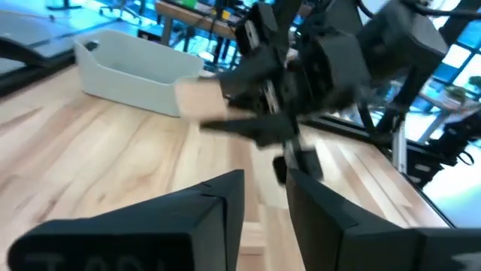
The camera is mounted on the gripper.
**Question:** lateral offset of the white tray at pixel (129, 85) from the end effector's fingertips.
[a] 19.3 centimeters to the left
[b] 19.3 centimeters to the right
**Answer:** [a] 19.3 centimeters to the left

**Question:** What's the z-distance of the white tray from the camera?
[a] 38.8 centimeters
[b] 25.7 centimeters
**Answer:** [a] 38.8 centimeters

